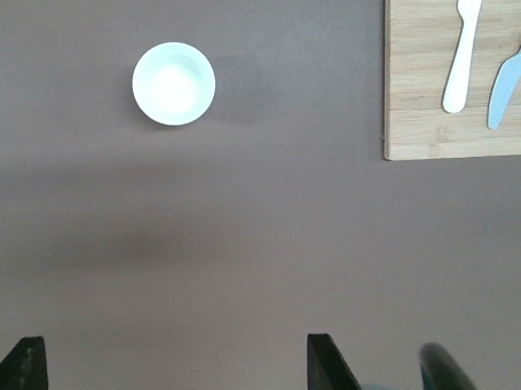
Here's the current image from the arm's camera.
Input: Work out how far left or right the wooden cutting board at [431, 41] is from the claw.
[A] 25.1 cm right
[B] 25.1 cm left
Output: A
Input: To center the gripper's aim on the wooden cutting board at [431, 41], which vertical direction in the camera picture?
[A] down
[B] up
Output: B
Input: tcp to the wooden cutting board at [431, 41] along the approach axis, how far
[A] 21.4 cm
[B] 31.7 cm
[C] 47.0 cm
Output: B
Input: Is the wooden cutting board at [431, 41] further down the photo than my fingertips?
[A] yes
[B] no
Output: B
